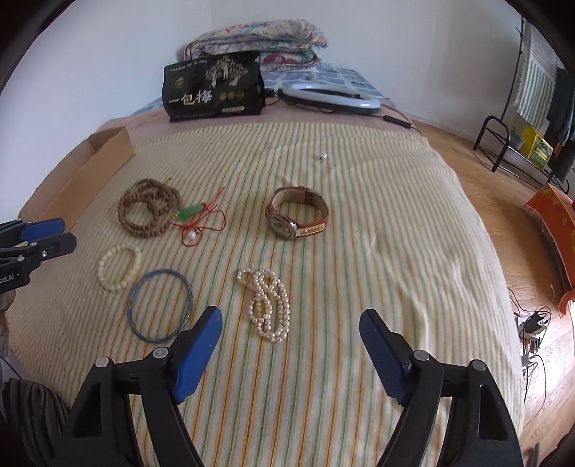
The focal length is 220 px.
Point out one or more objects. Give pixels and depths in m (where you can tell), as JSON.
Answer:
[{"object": "watch", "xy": [297, 212], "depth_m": 0.225}, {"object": "thin blue bangle", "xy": [161, 305]}, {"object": "brown bead necklace", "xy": [149, 212]}, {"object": "pearl strand", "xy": [268, 305]}]

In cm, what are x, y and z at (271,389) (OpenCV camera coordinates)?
(-1.2, 9.6, 13.0)

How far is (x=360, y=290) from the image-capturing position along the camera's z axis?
17.4 cm

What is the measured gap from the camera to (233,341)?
15.0 cm

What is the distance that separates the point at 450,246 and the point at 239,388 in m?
0.249

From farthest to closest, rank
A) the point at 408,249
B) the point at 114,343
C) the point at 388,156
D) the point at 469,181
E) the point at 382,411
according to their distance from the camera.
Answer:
the point at 469,181, the point at 388,156, the point at 408,249, the point at 114,343, the point at 382,411

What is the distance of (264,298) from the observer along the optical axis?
0.168 metres

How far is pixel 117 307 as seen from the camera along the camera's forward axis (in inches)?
6.24

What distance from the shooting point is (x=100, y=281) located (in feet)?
0.562

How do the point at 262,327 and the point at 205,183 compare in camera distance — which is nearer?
the point at 262,327

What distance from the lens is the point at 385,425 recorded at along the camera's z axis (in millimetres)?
109

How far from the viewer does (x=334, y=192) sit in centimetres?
24.4

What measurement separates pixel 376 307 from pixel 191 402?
0.525 feet

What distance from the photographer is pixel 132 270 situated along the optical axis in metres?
0.181

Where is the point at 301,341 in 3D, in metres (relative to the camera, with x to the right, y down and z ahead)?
(0.009, 0.066, 0.151)

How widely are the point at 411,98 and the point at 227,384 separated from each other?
1.963 m

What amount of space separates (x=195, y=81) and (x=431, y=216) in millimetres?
514

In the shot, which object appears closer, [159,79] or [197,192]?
[197,192]
